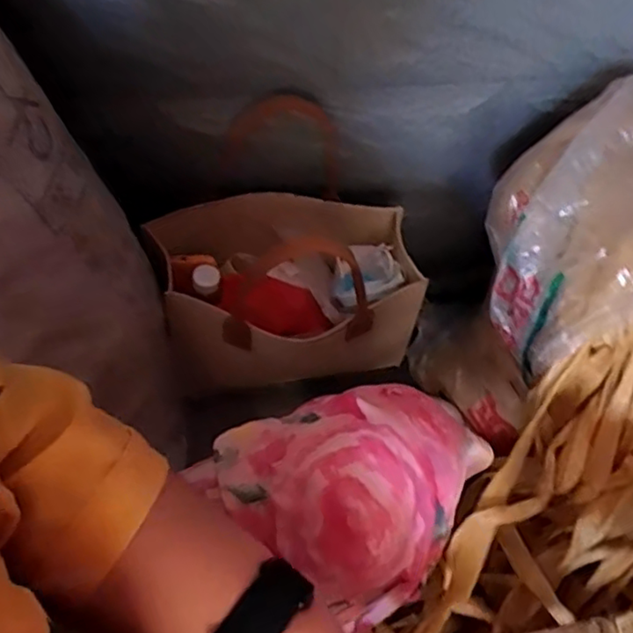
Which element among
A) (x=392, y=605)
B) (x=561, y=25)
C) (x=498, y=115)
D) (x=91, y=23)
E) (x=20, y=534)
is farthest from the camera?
(x=498, y=115)

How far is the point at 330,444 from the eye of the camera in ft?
1.314

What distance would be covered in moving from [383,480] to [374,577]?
6.1cm

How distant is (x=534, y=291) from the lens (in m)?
0.609

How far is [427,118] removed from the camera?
75.6cm

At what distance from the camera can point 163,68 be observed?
0.665m

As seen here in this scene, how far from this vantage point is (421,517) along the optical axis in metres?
0.390

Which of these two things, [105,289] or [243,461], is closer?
[243,461]

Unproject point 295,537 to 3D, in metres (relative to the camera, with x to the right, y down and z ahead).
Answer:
(-0.012, 0.130, 0.383)

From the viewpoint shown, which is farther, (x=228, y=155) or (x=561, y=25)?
(x=228, y=155)

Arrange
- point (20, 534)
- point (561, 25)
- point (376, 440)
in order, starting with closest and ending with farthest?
point (20, 534), point (376, 440), point (561, 25)

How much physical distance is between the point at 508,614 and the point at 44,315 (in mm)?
510

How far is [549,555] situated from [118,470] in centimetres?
49.6

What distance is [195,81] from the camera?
68.7 centimetres

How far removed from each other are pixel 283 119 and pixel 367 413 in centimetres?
43.2

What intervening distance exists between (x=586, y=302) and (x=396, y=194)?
1.197 ft

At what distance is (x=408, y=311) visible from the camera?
786 mm

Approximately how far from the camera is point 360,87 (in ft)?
2.299

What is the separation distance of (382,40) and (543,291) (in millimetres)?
297

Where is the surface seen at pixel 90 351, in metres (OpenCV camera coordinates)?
(-0.213, 0.033, 0.609)

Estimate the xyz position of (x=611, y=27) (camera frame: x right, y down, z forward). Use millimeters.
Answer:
(303, -297, 666)

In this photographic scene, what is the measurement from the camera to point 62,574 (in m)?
0.282
